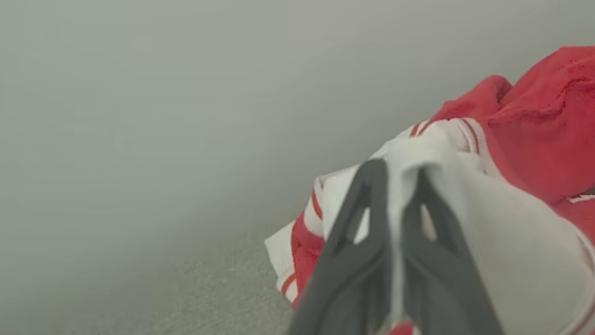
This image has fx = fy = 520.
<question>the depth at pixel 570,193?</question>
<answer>about 262 mm</answer>
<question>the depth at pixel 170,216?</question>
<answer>about 522 mm</answer>
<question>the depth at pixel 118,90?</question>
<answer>about 451 mm</answer>
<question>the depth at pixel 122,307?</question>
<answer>about 337 mm</answer>
